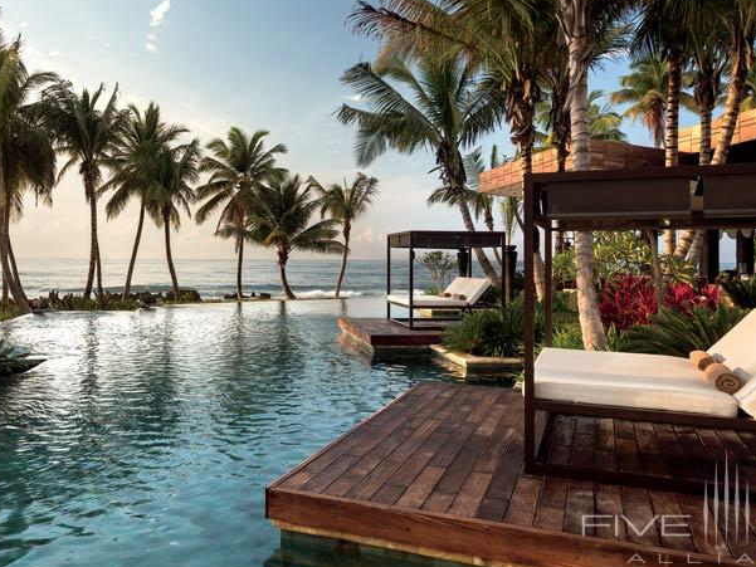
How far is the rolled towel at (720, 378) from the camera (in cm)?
348.8
